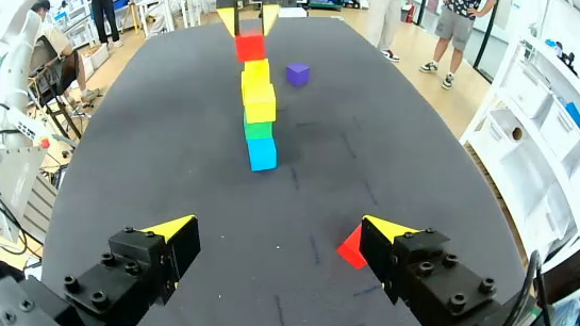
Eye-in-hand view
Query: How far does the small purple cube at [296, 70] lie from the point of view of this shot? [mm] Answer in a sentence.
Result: The distance between the lens and the small purple cube at [296, 70] is 376 millimeters.
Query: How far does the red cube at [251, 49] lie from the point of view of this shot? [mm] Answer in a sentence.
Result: The distance between the lens and the red cube at [251, 49] is 234 millimeters.
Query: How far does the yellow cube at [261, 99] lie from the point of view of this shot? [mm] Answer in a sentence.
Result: The distance between the lens and the yellow cube at [261, 99] is 218 millimeters.
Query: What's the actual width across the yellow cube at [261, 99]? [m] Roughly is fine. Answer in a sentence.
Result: The breadth of the yellow cube at [261, 99] is about 0.03 meters.
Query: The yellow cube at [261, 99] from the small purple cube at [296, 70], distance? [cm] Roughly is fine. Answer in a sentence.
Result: From the yellow cube at [261, 99] to the small purple cube at [296, 70] it is 18 centimeters.
